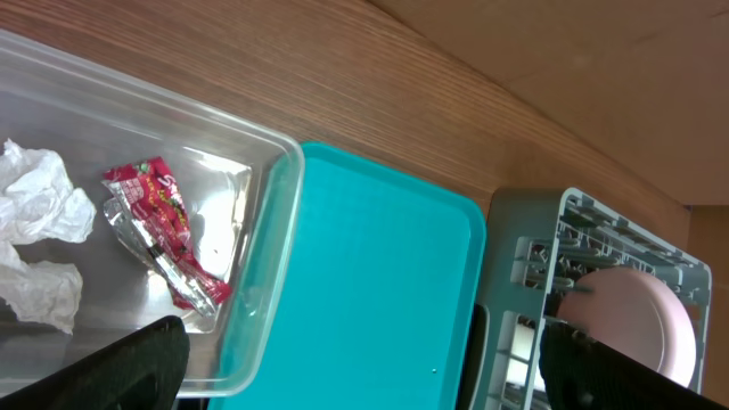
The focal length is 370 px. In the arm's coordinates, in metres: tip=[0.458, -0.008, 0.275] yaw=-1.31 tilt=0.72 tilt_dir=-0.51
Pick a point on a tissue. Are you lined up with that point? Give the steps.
Tissue: at (47, 210)
Spot straight below the gripper: (202, 250)
Offset right in the picture ~ -0.107 m
Offset up in the picture ~ 0.034 m
Picture right, in the arm's axes = (cos(yaw), sin(yaw)) = (cos(-1.31), sin(-1.31)) = (0.258, -0.966)
Picture up, in the arm's axes = (-sin(yaw), cos(yaw)) = (0.966, 0.258)
Move = offset right * picture right + offset up * picture up = -0.107 * (0.258, -0.966) + 0.034 * (0.966, 0.258) = (0.005, 0.112) m
New position = tip + move = (0.458, -0.008) + (0.005, 0.112) = (0.463, 0.104) m
Length of the move = sqrt(0.005**2 + 0.112**2) = 0.112 m
Lined up (within 0.02 m)? 0.112 >= 0.02, so no
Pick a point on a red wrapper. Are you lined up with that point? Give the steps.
Red wrapper: at (142, 181)
Spot straight below the gripper: (202, 250)
Offset right in the picture ~ -0.048 m
Offset up in the picture ~ 0.056 m
Picture right, in the arm's axes = (cos(yaw), sin(yaw)) = (cos(-1.31), sin(-1.31)) = (0.258, -0.966)
Picture up, in the arm's axes = (-sin(yaw), cos(yaw)) = (0.966, 0.258)
Move = offset right * picture right + offset up * picture up = -0.048 * (0.258, -0.966) + 0.056 * (0.966, 0.258) = (0.042, 0.061) m
New position = tip + move = (0.458, -0.008) + (0.042, 0.061) = (0.500, 0.053) m
Length of the move = sqrt(0.042**2 + 0.061**2) = 0.074 m
Lined up (within 0.02 m)? 0.074 >= 0.02, so no
